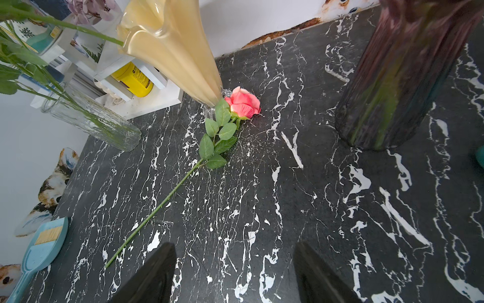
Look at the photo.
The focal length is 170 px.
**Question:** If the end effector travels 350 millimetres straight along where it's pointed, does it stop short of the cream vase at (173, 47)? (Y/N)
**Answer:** N

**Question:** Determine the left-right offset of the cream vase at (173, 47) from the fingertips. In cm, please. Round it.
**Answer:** Best guess: 9 centimetres left.

